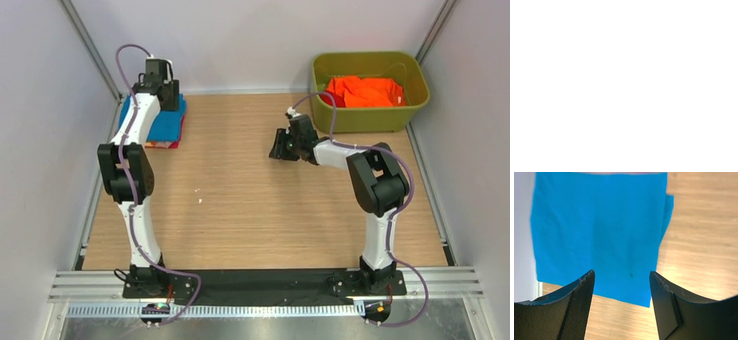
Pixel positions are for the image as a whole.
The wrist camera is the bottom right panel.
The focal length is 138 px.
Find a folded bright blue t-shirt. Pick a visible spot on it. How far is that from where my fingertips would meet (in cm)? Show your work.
Where the fingertips would meet: at (623, 273), depth: about 14.9 cm
Folded bright blue t-shirt: at (601, 228), depth: about 22.4 cm
Ahead = object depth - fingertip depth = 22.4 - 14.9 = 7.5 cm
Right of the fingertips: about -3.6 cm
Down from the fingertips: about -6.4 cm
Total distance = sqrt(ahead^2 + right^2 + down^2) = sqrt(7.5^2 + (-3.6)^2 + (-6.4)^2) = 10.5 cm
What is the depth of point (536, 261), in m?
0.253
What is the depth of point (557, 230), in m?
0.237
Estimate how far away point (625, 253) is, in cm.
22.1
